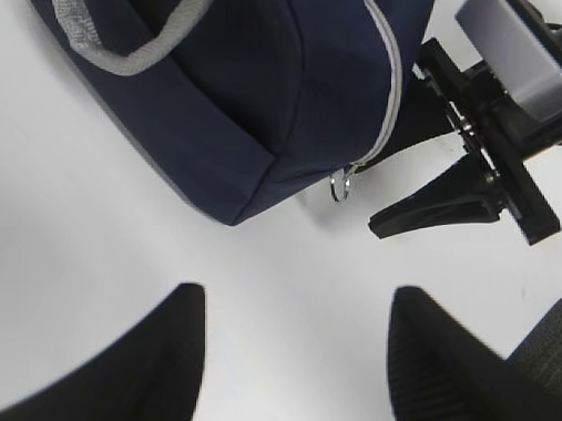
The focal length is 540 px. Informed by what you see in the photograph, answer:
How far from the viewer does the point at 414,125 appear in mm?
299

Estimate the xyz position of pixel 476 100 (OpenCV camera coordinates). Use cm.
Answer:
(9.8, -5.5, 27.0)

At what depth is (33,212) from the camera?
0.381 metres

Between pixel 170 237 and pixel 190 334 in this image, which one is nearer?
pixel 190 334

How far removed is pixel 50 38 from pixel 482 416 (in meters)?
0.420

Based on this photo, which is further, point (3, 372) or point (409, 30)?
point (3, 372)

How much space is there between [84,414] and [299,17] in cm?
18.0

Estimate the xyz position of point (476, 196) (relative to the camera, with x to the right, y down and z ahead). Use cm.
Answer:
(9.8, -0.7, 27.1)

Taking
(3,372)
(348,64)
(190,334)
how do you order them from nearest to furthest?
(190,334) < (348,64) < (3,372)

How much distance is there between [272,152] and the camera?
27.9 cm

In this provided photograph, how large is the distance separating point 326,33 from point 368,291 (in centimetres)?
23.3

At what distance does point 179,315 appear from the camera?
9.9cm

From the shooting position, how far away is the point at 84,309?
37.2 centimetres

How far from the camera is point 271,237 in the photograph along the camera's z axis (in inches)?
15.89

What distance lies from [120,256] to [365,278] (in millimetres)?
177

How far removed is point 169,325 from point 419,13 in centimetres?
20.4

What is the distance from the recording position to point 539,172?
0.452 meters

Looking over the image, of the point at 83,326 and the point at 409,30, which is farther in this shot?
the point at 83,326

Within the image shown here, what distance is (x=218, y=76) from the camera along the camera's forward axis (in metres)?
0.269

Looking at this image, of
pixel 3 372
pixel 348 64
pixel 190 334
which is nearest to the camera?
pixel 190 334

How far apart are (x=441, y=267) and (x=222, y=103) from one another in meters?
0.228

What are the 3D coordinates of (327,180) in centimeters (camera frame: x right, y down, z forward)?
(3.6, -2.4, 42.0)

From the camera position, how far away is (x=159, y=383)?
3.27 inches
